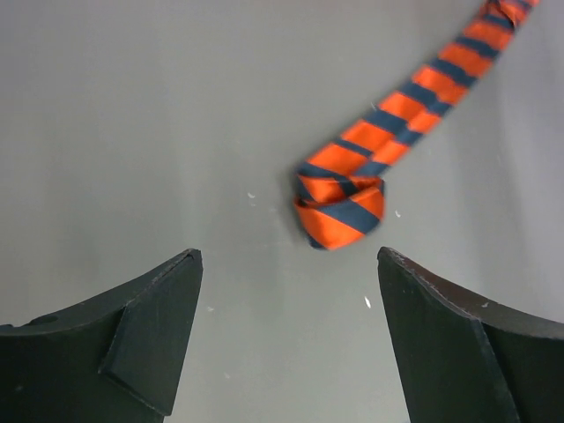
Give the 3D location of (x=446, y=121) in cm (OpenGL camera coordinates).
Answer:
(17.6, 10.0, -37.6)

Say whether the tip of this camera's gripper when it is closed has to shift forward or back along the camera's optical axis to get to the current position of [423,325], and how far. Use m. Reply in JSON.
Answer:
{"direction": "back", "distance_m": 0.052}

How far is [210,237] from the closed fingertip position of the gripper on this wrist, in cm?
12.9

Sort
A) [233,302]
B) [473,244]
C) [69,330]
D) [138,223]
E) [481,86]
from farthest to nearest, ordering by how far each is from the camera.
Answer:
[481,86] → [473,244] → [233,302] → [138,223] → [69,330]

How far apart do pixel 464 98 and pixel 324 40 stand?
7.27 inches

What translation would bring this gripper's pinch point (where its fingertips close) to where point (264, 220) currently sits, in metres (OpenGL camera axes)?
(-0.019, 0.012, -0.134)

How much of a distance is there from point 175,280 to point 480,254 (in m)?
0.36

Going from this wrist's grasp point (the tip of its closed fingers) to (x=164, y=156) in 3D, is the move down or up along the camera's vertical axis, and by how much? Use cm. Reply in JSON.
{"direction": "up", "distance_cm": 6.1}

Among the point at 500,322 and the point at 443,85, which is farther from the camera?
the point at 443,85

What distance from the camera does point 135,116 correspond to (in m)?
0.25

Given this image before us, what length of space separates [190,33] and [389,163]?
0.21 m

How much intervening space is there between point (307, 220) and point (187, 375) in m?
0.14

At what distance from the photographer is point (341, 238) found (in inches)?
10.78

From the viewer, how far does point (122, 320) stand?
0.08 meters

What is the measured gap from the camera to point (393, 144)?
1.114 feet

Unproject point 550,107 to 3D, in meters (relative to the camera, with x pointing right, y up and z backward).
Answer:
(0.354, 0.140, -0.457)

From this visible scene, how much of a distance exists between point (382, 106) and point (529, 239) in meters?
0.25

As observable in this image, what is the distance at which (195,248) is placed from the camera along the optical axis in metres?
0.26

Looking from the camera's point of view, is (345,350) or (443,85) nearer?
(345,350)

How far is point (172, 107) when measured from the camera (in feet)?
0.86

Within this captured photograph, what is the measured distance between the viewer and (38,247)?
0.722 feet

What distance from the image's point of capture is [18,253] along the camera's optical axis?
0.708 feet

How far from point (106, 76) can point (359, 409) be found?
1.108 ft

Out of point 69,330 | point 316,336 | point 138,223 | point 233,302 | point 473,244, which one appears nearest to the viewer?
point 69,330

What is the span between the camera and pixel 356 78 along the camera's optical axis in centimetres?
33.5

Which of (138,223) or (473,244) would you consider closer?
(138,223)

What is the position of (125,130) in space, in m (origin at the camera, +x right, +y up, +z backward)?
(-0.117, 0.059, -0.248)
